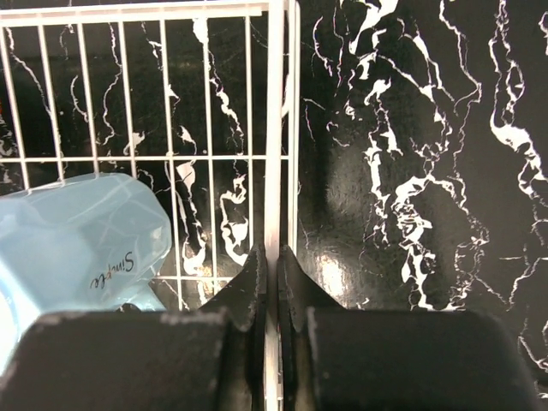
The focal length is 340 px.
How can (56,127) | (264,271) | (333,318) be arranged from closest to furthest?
(333,318), (264,271), (56,127)

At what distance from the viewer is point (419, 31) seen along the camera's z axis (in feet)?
0.76

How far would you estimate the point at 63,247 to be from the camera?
0.462ft

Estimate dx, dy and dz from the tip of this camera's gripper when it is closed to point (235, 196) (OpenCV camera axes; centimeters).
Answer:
(-3.1, -2.9, 11.7)

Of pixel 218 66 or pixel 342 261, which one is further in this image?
pixel 342 261

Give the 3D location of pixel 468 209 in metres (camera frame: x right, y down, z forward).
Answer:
(0.147, 0.000, 0.256)

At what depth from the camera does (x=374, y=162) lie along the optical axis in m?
0.25

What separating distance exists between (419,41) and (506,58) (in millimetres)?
61

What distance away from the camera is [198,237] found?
276mm

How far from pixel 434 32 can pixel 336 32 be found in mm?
69

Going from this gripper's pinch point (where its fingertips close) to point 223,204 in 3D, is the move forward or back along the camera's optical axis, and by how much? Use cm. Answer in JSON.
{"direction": "forward", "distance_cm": 12.0}

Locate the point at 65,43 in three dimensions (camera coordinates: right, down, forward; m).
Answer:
(-0.161, -0.126, 0.252)

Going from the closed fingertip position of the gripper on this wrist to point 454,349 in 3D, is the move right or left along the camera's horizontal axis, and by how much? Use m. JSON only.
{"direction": "right", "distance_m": 0.018}

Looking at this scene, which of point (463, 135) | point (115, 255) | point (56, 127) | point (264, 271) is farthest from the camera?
point (56, 127)

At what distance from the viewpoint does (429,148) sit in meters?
0.25

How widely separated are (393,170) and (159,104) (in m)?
0.19

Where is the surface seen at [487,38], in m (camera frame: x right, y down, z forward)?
(0.146, -0.119, 0.231)

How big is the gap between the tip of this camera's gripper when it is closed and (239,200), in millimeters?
124

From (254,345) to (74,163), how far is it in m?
0.28

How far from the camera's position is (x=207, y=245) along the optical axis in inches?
10.90

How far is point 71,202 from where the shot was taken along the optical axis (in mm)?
158

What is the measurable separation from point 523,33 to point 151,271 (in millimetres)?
294

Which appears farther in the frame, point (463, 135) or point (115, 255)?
point (463, 135)

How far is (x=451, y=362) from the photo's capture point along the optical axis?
0.03 meters

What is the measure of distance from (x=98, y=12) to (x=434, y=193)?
0.938ft

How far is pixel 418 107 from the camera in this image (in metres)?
0.24

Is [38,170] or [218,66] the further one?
[38,170]
